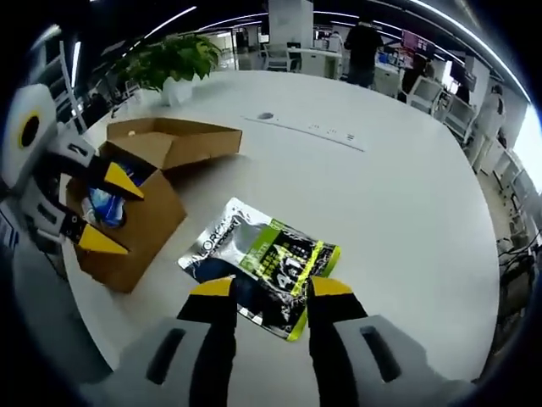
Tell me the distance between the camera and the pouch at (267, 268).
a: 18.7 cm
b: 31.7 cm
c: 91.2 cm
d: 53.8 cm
a
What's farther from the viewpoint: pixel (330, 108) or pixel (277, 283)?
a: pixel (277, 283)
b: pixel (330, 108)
b
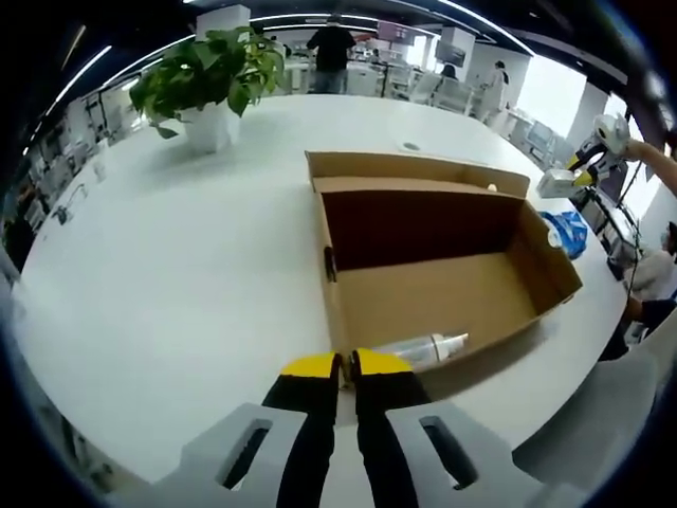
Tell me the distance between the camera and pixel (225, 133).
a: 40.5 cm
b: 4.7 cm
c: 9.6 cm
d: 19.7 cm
a
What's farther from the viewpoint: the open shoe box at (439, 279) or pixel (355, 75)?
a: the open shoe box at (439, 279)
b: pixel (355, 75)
b
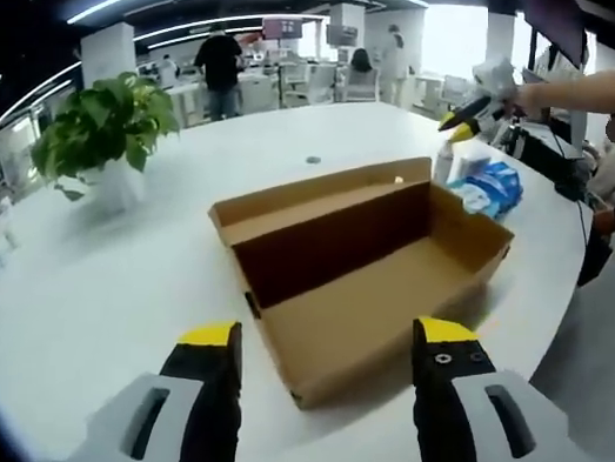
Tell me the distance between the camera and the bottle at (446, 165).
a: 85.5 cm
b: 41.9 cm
b
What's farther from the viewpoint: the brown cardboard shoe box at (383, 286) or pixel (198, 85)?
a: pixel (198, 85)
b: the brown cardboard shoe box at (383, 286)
a
